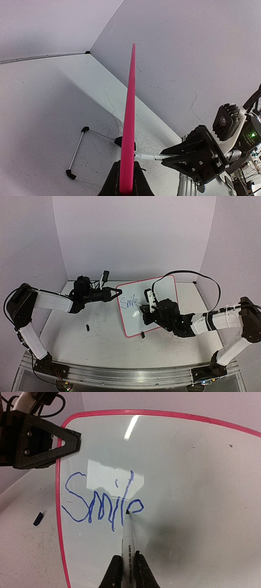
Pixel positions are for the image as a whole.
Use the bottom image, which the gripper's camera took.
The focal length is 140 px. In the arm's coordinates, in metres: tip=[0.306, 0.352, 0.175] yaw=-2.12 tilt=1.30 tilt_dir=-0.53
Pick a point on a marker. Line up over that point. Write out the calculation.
Marker: pixel (127, 535)
Where the gripper would land: (130, 560)
Offset right in the picture ≈ -0.002 m
Offset up in the picture ≈ 0.022 m
Picture right, in the arm's axes = (cos(yaw), sin(yaw)) = (cos(-2.12), sin(-2.12)) = (-0.522, -0.853)
Picture up, in the arm's axes = (-sin(yaw), cos(yaw)) = (0.853, -0.522)
Move = offset right * picture right + offset up * picture up = -0.002 * (-0.522, -0.853) + 0.022 * (0.853, -0.522) = (0.020, -0.010) m
Target = tip + move = (0.306, 0.352) + (0.020, -0.010) = (0.326, 0.342) m
Length of the move = sqrt(0.020^2 + (-0.010)^2) = 0.022 m
Lined up before the move (within 0.02 m)? 0.022 >= 0.02, so no
